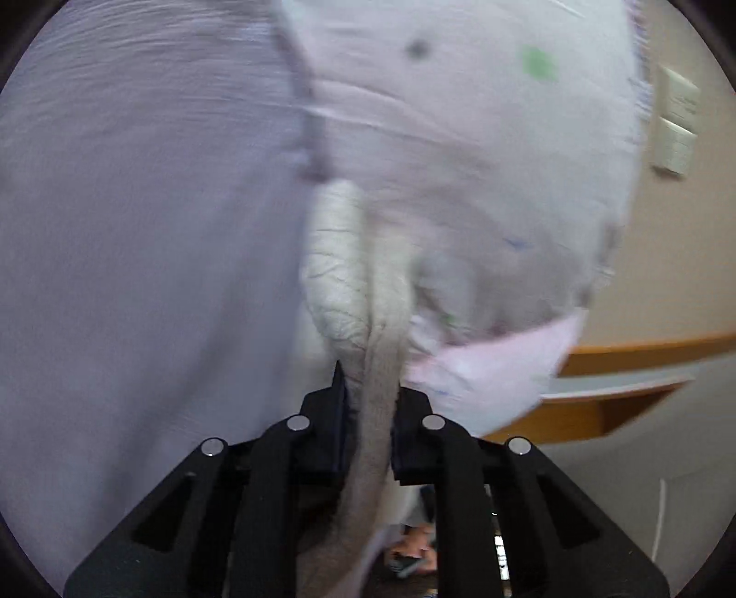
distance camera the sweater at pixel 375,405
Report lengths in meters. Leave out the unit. 0.10
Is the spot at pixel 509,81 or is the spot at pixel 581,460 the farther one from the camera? spot at pixel 581,460
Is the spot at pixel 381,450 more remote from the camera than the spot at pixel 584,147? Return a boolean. False
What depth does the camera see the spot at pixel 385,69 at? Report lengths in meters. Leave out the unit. 0.11
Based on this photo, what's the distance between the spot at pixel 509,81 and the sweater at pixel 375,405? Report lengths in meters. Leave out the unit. 0.17
